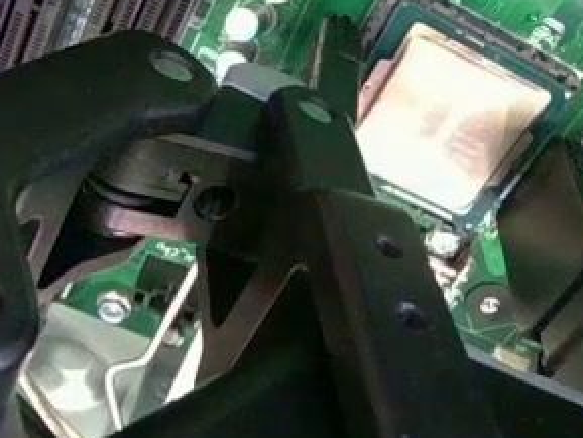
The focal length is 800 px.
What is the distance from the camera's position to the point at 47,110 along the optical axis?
0.300 ft

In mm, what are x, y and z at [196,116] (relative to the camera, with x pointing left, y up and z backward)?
(12, 14, -106)

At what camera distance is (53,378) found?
216 mm

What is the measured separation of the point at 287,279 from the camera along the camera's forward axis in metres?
0.092

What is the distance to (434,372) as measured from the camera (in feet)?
0.243

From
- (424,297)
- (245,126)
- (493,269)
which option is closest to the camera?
(424,297)

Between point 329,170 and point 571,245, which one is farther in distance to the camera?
point 571,245

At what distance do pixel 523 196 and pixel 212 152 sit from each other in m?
0.076

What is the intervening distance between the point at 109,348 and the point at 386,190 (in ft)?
0.307

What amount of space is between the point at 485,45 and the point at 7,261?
10.2 centimetres

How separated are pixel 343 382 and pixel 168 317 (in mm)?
123

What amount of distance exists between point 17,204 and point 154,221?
3.1 centimetres

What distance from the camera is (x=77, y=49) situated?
10.3 cm

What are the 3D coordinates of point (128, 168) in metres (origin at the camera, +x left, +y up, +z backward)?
(0.021, 0.007, -0.105)

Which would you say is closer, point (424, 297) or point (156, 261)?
point (424, 297)

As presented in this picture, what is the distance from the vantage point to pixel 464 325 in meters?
0.190

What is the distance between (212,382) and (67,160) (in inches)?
1.20

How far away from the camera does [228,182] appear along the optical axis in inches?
4.28

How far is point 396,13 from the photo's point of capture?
5.66 inches

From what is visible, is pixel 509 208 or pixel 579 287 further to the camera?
pixel 509 208

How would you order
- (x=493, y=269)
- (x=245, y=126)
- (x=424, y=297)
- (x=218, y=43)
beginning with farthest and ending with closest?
(x=493, y=269) > (x=218, y=43) > (x=245, y=126) > (x=424, y=297)

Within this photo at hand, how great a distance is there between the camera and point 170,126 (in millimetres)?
103

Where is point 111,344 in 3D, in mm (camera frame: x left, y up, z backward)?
(46, -32, -217)
